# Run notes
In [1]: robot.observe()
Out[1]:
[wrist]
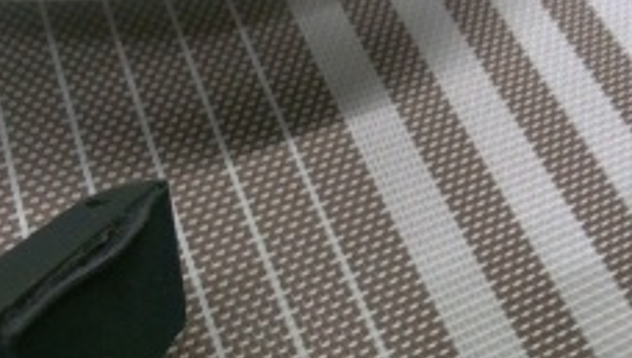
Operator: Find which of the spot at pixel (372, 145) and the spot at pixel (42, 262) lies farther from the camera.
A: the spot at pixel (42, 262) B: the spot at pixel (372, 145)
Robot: B
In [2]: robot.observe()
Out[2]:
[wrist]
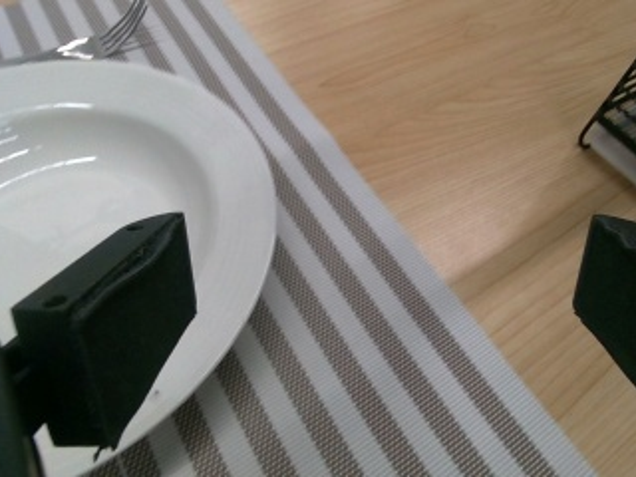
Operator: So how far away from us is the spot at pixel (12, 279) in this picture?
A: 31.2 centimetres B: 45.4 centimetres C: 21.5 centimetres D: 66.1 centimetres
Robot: C
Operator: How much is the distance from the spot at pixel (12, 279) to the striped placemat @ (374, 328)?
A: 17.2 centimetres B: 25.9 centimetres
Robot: A
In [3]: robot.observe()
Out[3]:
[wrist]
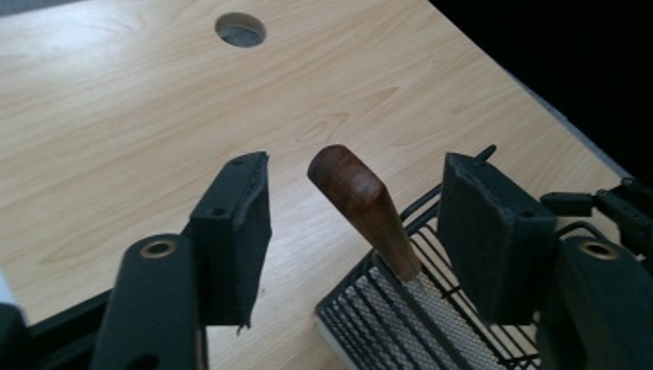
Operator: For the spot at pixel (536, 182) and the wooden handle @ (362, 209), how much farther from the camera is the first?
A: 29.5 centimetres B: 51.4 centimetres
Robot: A
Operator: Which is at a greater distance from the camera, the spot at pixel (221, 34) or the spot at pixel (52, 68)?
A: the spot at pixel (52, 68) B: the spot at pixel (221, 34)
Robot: B
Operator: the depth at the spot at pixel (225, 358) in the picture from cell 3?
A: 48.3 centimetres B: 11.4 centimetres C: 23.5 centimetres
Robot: C
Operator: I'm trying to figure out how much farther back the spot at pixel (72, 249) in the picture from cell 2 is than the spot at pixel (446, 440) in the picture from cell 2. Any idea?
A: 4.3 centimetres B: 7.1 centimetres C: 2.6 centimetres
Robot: A
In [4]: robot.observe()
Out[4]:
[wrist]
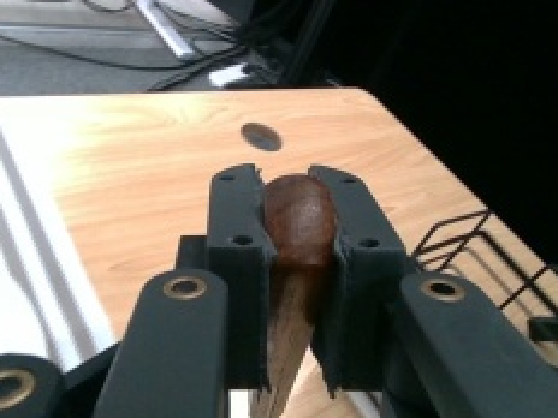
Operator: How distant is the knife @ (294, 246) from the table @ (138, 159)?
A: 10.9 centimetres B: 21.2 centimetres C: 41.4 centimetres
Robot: C
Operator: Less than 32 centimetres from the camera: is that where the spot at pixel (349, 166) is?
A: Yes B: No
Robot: B
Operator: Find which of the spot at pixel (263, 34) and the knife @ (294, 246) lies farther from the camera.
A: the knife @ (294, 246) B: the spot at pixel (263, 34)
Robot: B
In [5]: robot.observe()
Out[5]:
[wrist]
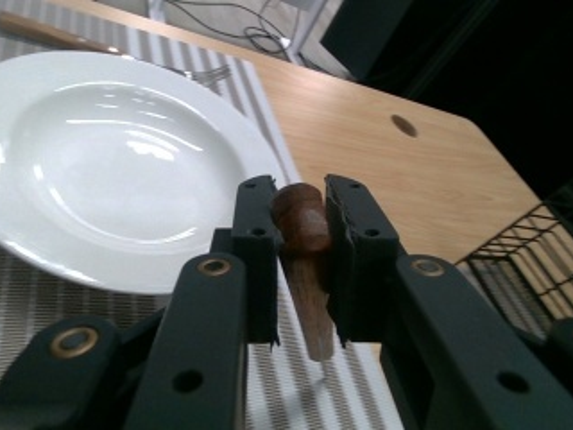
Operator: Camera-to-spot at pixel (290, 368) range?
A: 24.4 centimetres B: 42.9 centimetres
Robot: A
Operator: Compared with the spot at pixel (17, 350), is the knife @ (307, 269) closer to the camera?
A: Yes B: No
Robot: A
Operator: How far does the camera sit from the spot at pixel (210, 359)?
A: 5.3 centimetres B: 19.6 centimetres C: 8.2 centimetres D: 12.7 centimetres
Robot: A
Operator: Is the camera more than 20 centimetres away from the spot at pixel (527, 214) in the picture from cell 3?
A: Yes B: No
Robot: B
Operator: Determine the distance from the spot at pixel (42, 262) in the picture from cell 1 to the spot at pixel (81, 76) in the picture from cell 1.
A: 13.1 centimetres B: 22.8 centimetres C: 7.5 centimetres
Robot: C
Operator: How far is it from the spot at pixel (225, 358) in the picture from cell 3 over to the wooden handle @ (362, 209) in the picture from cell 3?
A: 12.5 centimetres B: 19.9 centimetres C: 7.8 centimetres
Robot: B
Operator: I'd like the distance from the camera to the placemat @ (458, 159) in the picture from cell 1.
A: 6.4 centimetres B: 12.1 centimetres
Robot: B
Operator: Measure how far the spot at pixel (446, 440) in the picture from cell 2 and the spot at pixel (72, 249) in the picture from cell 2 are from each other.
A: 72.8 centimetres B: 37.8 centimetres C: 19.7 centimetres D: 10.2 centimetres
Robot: C
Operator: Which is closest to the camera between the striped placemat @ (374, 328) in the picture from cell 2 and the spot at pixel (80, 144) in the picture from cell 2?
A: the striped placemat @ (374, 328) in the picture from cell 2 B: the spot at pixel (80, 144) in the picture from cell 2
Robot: A
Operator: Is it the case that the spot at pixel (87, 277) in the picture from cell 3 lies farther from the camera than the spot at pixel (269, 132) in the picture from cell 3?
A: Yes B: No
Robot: B
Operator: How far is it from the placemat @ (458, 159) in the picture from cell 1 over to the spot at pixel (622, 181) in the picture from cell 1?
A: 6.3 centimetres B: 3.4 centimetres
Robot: B
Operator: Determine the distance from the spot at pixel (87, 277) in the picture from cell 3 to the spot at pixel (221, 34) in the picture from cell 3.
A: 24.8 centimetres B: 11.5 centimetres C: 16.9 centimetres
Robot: A
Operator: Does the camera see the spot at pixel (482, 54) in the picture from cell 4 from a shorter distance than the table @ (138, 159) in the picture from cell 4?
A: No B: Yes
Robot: A
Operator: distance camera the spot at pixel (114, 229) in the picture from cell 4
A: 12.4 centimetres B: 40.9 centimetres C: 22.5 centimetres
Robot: B
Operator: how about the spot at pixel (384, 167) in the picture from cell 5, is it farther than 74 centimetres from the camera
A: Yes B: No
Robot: B
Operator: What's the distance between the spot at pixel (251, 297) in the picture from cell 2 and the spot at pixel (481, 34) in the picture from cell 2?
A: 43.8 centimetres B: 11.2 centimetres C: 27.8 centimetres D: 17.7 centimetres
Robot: C
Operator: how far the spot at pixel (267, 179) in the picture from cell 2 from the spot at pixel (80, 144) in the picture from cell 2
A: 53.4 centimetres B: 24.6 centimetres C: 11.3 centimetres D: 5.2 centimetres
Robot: C
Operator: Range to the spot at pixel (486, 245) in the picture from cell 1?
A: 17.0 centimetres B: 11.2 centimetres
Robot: B
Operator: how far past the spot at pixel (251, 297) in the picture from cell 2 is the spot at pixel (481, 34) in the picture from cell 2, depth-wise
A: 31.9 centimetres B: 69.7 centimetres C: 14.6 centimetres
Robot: C
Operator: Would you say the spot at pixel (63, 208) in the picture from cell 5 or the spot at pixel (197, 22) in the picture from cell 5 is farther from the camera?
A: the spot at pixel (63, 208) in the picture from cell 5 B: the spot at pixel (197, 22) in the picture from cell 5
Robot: B
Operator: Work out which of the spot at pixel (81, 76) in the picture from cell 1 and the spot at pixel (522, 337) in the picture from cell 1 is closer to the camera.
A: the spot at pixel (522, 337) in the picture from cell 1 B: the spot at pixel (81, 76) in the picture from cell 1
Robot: A
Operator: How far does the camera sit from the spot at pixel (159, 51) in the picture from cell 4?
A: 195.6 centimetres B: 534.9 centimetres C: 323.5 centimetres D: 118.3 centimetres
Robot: A
